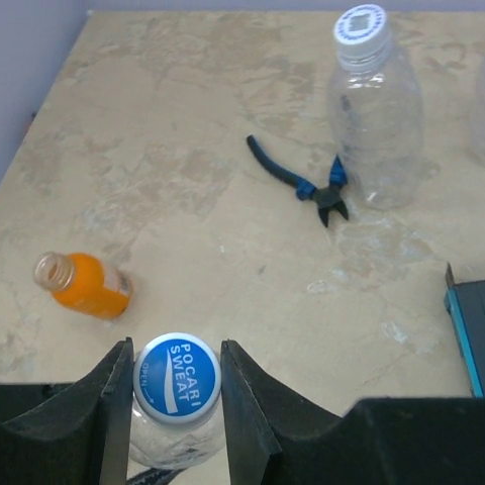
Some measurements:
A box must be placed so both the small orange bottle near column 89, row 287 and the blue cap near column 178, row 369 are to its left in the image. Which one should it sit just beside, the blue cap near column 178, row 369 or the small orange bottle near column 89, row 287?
the blue cap
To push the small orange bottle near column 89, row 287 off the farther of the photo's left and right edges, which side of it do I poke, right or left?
left
